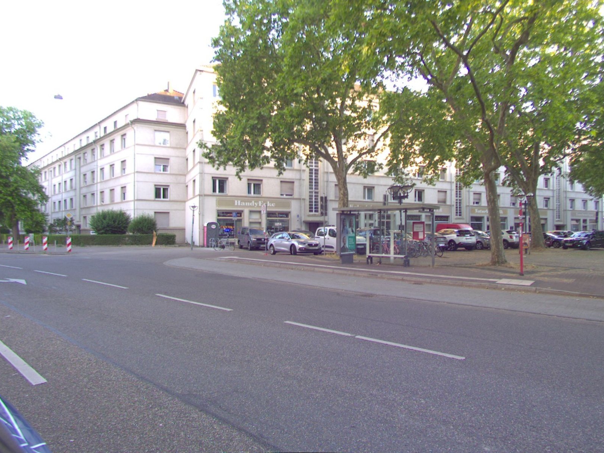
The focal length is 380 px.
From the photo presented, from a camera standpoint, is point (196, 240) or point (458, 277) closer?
point (458, 277)

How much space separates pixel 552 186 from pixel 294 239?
52.8 m

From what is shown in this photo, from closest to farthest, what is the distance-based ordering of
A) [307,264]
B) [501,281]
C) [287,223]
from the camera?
1. [501,281]
2. [307,264]
3. [287,223]

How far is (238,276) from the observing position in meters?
14.0

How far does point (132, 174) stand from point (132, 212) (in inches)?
160

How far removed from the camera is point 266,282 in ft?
41.0

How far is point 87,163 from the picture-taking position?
54214 mm

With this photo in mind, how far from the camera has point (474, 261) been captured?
18.6 m

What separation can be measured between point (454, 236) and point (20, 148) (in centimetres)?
5323

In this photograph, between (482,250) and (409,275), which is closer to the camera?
(409,275)

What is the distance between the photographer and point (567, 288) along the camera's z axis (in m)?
10.1

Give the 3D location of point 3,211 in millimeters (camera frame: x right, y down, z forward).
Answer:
(-43450, -2096, 55314)

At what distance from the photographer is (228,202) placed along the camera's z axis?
1452 inches

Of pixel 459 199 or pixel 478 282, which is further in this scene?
pixel 459 199

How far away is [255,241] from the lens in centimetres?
3120

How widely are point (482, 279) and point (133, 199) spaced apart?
1540 inches

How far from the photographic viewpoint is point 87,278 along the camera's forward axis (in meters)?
13.1

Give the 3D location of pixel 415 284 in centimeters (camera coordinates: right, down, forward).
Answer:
(366, 183, 1211)

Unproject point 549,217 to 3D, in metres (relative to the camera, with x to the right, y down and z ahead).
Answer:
(38.51, -1.31, 58.03)

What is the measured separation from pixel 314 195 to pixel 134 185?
783 inches

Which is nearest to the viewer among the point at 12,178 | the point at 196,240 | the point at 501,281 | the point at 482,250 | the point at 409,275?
the point at 501,281

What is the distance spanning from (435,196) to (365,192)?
10.6 m

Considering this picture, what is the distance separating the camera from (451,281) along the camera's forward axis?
39.3 ft
